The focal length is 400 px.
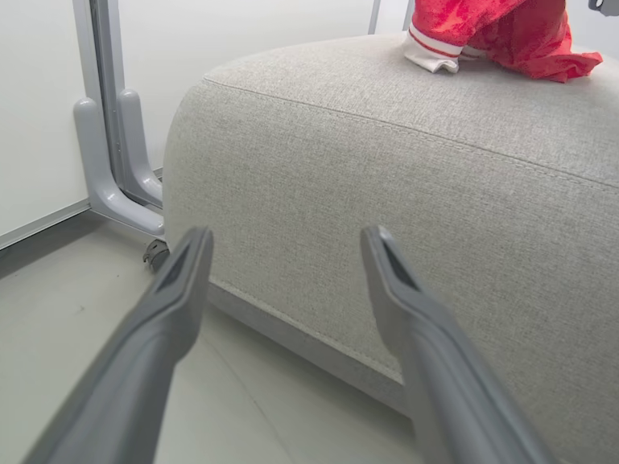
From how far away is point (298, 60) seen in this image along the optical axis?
1.226 ft

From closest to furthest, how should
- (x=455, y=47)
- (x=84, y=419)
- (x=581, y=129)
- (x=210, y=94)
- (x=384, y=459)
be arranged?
(x=84, y=419), (x=581, y=129), (x=455, y=47), (x=210, y=94), (x=384, y=459)

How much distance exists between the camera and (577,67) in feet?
1.136

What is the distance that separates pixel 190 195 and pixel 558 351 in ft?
1.121

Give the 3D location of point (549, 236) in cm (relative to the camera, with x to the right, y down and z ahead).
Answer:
(15.3, 0.3, 25.0)

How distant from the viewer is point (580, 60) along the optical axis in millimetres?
341

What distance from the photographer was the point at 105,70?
57.6cm

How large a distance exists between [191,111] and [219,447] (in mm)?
346

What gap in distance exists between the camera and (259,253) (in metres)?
0.379

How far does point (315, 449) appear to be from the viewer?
0.421 m

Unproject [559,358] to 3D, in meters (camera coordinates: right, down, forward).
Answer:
(0.171, 0.086, 0.270)

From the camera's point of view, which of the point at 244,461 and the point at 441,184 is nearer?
the point at 441,184

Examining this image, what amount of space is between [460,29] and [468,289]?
20.3cm

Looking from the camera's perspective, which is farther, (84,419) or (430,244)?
(430,244)

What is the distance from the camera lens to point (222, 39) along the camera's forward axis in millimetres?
767

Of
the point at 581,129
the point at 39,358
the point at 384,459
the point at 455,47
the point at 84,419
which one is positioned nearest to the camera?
the point at 84,419

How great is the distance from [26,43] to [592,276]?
0.630 m

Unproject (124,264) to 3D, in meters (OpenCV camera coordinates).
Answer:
(-0.295, 0.052, 0.618)

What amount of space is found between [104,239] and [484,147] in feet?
2.031

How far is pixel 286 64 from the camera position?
370 millimetres

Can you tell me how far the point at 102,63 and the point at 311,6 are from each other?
650 millimetres

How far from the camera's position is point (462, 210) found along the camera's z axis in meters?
0.270

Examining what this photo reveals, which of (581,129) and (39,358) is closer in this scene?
(581,129)
